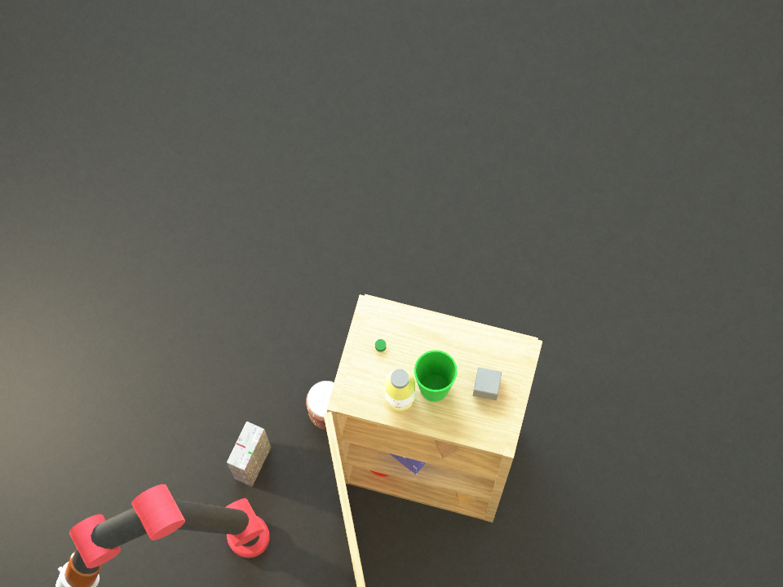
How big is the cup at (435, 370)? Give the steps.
Physical size ~ 7.9 cm
Edges: (428, 352), (445, 397)
Apparent size = sqrt((445 - 428)**2 + (397 - 352)**2) = 48 px
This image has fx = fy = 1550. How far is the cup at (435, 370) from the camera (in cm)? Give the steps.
Depth = focal length * physical size / apparent size = 1550 * 7.9 / 48 = 255.1 cm
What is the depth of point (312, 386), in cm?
316.2
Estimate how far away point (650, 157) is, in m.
3.428
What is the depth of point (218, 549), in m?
3.164
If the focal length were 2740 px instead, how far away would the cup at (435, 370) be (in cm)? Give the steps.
Depth = focal length * physical size / apparent size = 2740 * 7.9 / 48 = 451.0 cm
